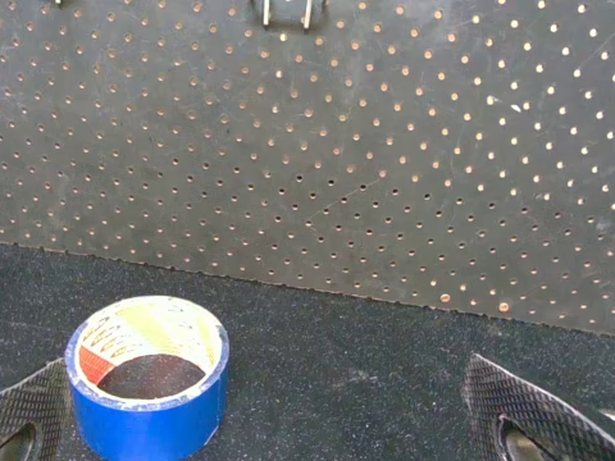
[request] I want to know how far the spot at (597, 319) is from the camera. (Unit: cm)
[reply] Approximately 38.6 centimetres
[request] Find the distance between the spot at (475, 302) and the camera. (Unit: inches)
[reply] Approximately 15.1 inches
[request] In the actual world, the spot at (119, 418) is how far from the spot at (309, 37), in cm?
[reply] Approximately 26.5 centimetres
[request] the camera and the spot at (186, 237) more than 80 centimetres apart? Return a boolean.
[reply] False
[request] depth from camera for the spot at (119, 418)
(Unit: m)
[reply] Approximately 0.198 metres
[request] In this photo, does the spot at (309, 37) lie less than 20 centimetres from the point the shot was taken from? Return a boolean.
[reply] False
